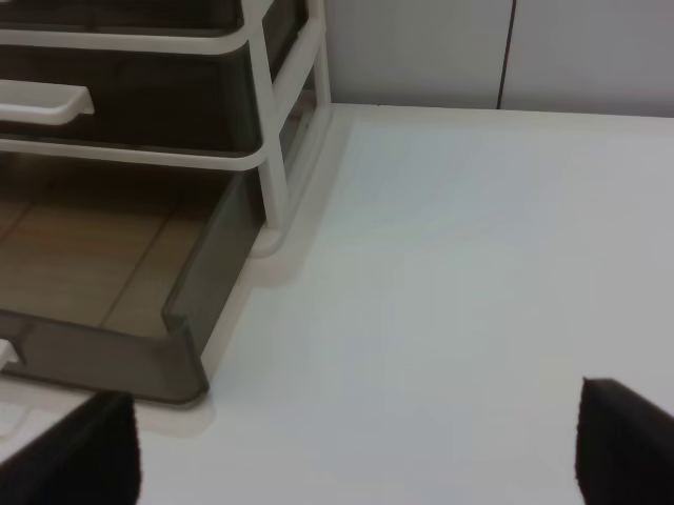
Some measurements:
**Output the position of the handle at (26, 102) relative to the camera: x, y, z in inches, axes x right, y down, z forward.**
-7.3, -3.7, 15.2

